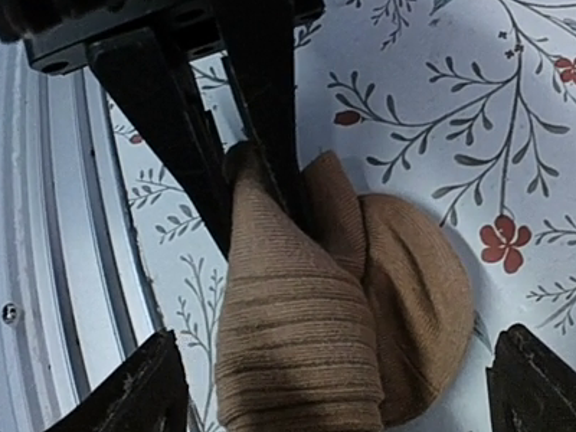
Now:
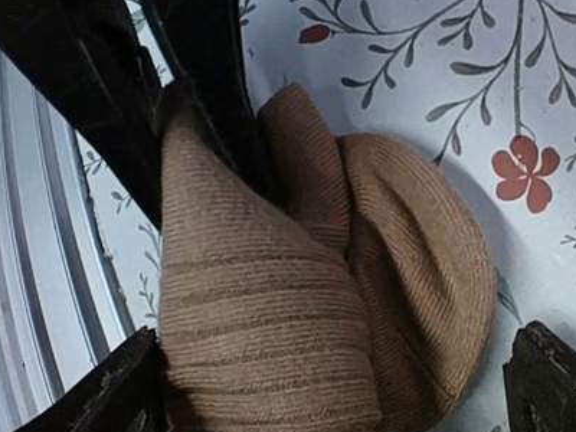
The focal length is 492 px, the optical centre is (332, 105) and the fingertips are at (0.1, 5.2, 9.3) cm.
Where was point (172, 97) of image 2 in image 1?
[240, 155]
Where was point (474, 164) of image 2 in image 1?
[466, 233]
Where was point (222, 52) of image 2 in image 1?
[285, 128]
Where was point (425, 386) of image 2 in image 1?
[415, 384]
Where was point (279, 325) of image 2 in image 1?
[317, 322]
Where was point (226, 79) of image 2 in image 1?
[286, 148]
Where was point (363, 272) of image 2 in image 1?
[374, 295]
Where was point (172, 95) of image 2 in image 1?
[240, 153]
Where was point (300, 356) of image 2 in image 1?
[330, 344]
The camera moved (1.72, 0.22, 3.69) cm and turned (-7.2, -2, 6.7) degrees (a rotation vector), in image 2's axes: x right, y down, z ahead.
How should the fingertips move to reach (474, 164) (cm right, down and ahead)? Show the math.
Match in image 1: (466, 233)
Lens distortion: too large to triangulate
Depth ≈ 11.7 cm
Right of the camera ≈ 3.5 cm
Down from the camera ≈ 1.5 cm
Offset = (right, down, depth) − fingertips = (3.5, 1.5, 11.7) − (0.1, 5.2, 9.3) = (3.4, -3.7, 2.4) cm
Between the fingers? no
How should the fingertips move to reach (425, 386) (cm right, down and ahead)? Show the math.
Match in image 1: (415, 384)
Lens distortion: too large to triangulate
Depth ≈ 9.2 cm
Right of the camera ≈ 2.0 cm
Down from the camera ≈ 6.0 cm
Offset = (right, down, depth) − fingertips = (2.0, 6.0, 9.2) − (0.1, 5.2, 9.3) = (1.9, 0.8, -0.1) cm
Between the fingers? yes
